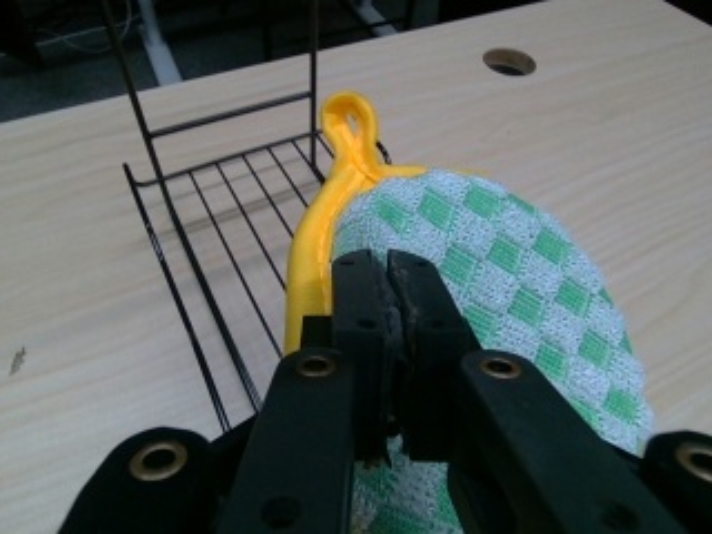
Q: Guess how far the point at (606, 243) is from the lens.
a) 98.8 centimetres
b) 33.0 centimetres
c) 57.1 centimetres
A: b
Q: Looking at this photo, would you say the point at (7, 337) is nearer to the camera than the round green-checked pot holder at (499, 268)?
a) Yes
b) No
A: b
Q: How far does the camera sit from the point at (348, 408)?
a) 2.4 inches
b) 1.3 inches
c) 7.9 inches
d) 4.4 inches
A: a
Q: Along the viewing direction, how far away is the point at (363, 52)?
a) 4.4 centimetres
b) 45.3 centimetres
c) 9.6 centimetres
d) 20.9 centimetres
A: b
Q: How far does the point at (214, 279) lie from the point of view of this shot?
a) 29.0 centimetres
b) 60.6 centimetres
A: a
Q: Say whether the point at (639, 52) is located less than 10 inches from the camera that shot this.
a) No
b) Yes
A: a
